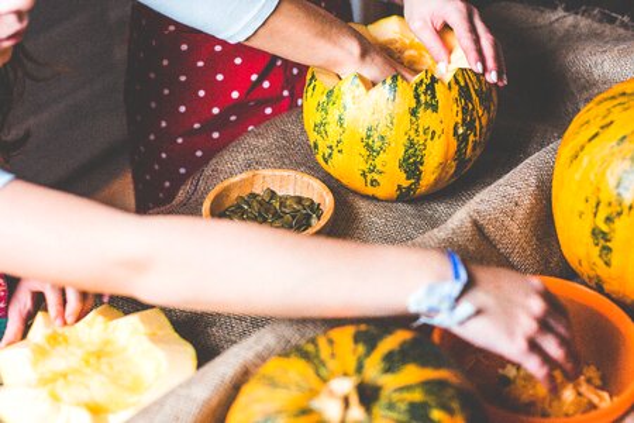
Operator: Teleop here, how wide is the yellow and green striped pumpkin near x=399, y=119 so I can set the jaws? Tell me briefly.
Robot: Maybe 0.21 meters.
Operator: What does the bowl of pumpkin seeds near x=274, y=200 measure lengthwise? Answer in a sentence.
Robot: My estimate is 0.14 meters.
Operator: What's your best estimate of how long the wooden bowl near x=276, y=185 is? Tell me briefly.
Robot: Around 0.13 meters, longest side.
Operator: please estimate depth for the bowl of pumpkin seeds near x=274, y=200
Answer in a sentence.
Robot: That's 1.36 meters.
